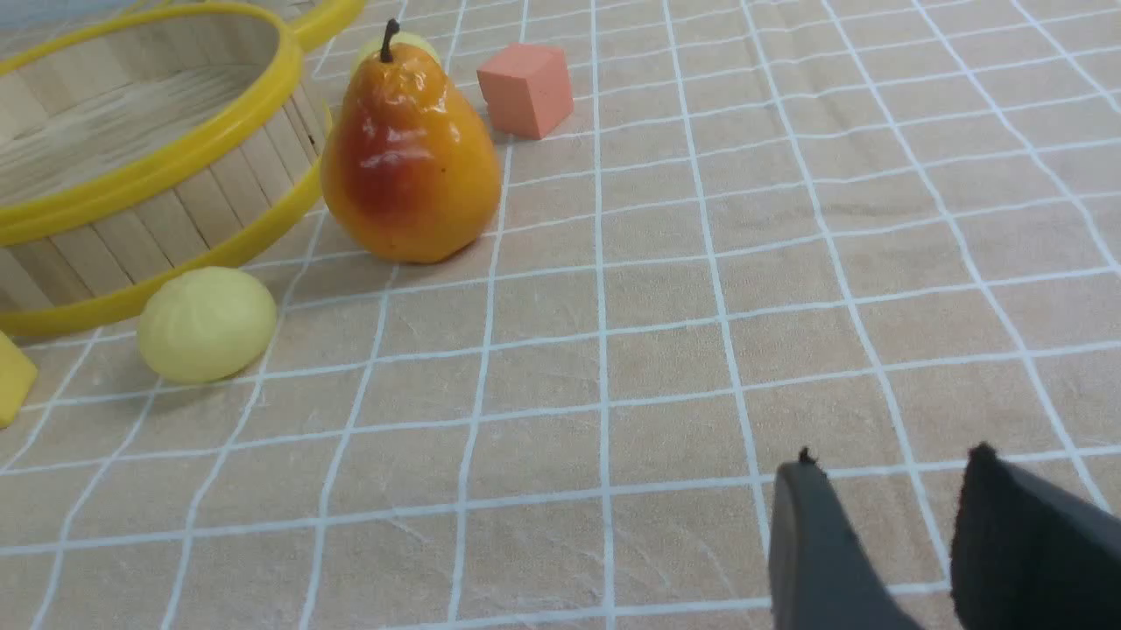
For my lab report, what is the width of the salmon cube? Tell me briefly.
2 inches or so.

Guess how far the shiny orange pear is from the lens. Tell me briefly.
About 13 inches.

narrower than 6 inches, the shiny orange pear? (yes/no)
Yes.

What's the depth to the salmon cube? Tell me briefly.
Looks like 16 inches.

